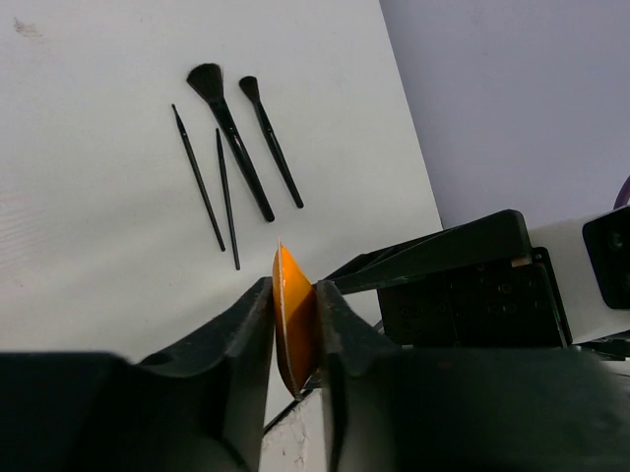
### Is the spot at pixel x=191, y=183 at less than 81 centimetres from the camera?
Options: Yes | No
Yes

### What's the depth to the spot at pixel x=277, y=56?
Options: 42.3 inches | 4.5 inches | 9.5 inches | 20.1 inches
20.1 inches

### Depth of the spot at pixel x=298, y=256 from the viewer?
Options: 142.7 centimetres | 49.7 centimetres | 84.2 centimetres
49.7 centimetres

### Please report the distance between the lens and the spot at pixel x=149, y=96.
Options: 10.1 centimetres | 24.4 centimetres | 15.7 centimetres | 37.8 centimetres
37.8 centimetres

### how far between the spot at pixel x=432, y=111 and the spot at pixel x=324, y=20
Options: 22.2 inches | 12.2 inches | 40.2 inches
12.2 inches

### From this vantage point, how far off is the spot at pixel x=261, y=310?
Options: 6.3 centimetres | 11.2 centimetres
11.2 centimetres

